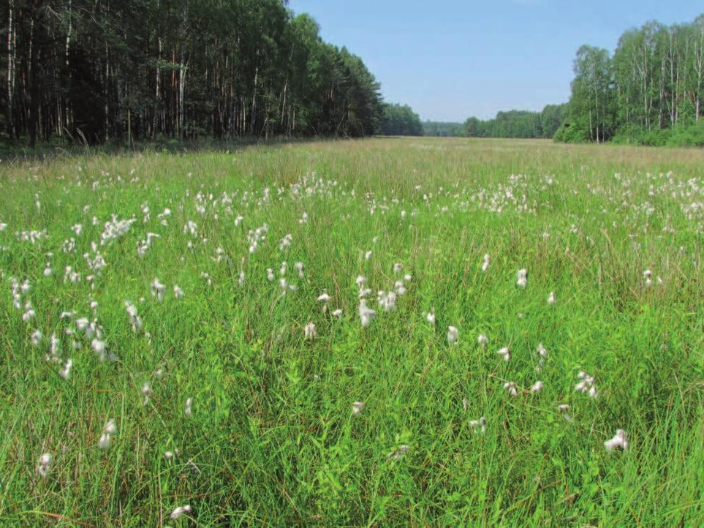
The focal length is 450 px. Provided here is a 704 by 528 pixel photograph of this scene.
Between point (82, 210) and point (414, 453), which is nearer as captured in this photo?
point (414, 453)

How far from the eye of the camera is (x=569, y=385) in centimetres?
181

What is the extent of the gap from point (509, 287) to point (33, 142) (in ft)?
71.3

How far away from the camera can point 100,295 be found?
2.80m

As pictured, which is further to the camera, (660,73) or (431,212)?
(660,73)

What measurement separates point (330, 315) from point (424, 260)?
92 cm

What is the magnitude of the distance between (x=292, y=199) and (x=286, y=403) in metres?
3.60

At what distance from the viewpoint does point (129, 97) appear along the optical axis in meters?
21.3

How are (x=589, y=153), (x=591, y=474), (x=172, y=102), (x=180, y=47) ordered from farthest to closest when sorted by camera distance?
(x=172, y=102)
(x=180, y=47)
(x=589, y=153)
(x=591, y=474)

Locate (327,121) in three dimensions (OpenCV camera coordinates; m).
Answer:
(-3.47, -19.96, 63.59)

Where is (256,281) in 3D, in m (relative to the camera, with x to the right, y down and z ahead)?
(-0.61, 0.11, 2.90)

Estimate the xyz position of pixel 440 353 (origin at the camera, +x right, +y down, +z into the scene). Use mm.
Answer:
(415, 420, 2117)

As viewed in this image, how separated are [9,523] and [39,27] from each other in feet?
84.1

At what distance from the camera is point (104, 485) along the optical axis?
139 cm

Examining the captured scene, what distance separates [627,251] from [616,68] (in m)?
74.9

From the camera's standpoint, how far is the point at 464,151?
60.0 feet

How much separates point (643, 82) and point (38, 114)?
65894 millimetres

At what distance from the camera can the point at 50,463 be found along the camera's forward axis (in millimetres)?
1351

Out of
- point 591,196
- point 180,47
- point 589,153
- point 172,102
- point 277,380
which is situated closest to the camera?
point 277,380

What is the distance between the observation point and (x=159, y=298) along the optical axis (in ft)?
7.56

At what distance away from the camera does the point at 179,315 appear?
2.44 meters

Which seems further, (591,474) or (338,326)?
(338,326)

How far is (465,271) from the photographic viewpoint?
3.03 meters
